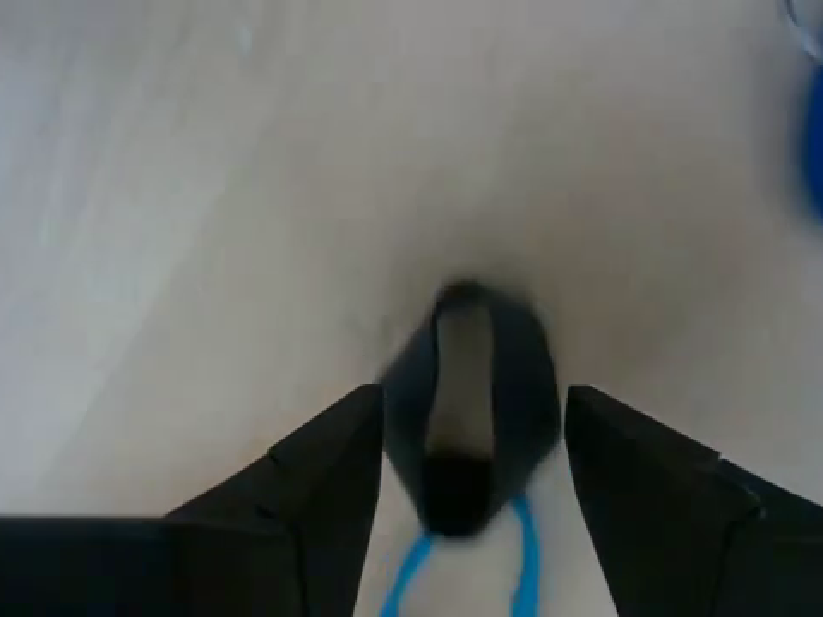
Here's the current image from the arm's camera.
TCP correction for the black clip at 465,403: 0.002 meters left, 0.005 meters up
the black clip at 465,403 range from camera: 0.102 meters
